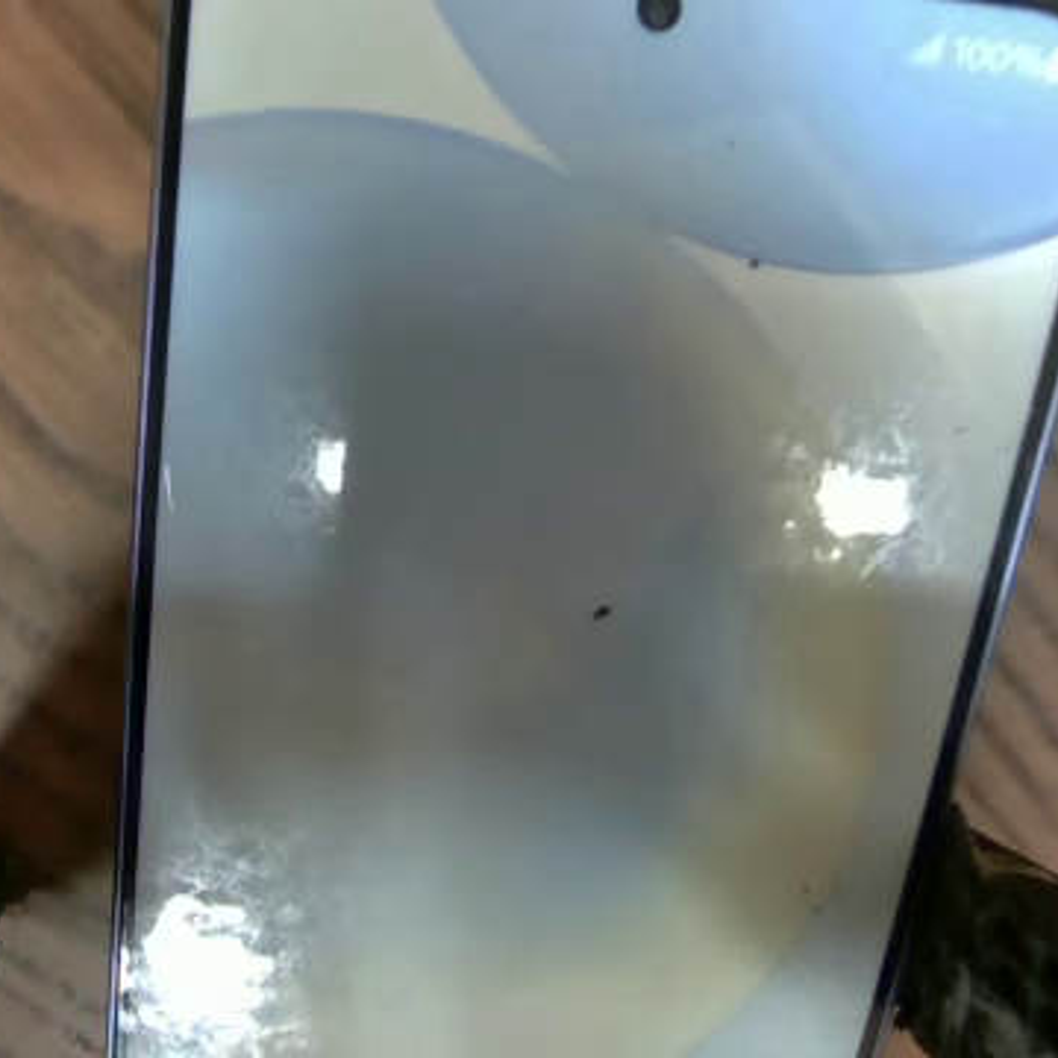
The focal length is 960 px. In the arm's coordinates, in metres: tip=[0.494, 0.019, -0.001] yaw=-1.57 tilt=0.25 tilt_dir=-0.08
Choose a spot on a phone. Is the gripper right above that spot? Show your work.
Phone: pixel (624, 263)
Where the gripper would land: (446, 868)
Error right in the picture ≈ 0.014 m
Error up in the picture ≈ 0.058 m
Picture right, in the arm's axes = (cos(yaw), sin(yaw)) = (cos(-1.57), sin(-1.57)) = (0.001, -1.000)
Picture up, in the arm's axes = (-sin(yaw), cos(yaw)) = (1.000, 0.001)
Move = error right × picture right + error up × picture up = 0.014 × (0.001, -1.000) + 0.058 × (1.000, 0.001) = (0.058, -0.014) m
Target = tip + move = (0.494, 0.019) + (0.058, -0.014) = (0.552, 0.005) m
Distance to move = √(0.058² + (-0.014)²) = 0.060 m
Lined up (within 0.02 m)? 0.060 ≥ 0.02, so no
